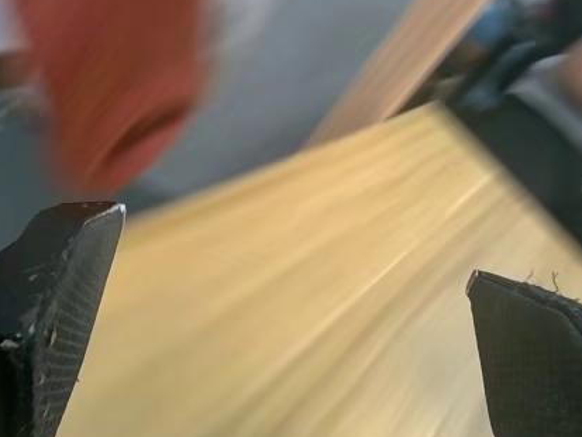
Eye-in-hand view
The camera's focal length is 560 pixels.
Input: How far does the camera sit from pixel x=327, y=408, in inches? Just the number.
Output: 10.8
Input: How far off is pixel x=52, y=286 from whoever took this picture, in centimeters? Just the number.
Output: 6.6
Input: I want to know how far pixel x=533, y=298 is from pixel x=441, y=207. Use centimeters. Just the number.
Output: 34.9
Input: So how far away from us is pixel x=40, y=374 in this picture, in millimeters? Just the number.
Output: 64
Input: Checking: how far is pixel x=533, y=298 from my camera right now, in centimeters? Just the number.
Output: 9.1
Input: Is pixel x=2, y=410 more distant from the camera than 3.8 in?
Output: No.
